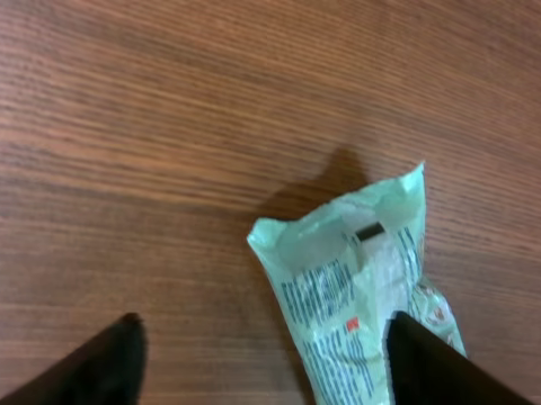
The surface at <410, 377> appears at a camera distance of 0.080 m.
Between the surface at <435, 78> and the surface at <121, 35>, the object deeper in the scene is the surface at <435, 78>.
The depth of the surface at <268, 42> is 0.149 m.
